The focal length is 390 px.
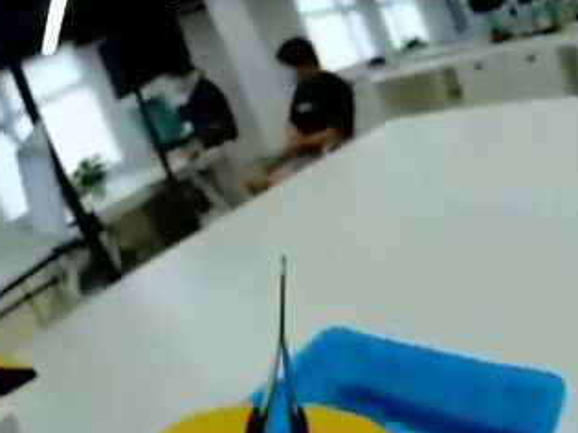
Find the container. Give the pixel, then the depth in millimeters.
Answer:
[433, 426], 206 millimeters

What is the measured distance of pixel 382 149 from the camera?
875 mm

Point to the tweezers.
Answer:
[281,344]

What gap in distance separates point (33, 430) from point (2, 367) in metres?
0.229

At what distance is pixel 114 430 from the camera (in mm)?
299

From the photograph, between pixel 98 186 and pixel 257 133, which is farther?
pixel 257 133

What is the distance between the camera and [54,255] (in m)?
0.643

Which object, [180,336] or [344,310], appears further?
[180,336]

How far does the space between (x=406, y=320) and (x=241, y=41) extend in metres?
3.659

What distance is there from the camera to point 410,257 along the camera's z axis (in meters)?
0.414

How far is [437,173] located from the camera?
0.613m

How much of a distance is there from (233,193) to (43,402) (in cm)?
186.6

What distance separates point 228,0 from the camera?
329.2 cm

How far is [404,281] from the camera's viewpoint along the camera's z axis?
0.378m

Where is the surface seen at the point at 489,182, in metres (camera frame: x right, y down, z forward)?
(0.287, -0.048, 0.504)

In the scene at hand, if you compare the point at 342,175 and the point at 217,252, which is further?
the point at 342,175

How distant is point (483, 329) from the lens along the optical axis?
0.891 ft

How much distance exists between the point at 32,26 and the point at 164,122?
250.2 centimetres

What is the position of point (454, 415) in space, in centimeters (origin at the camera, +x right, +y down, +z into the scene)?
(10.4, 12.3, 20.4)
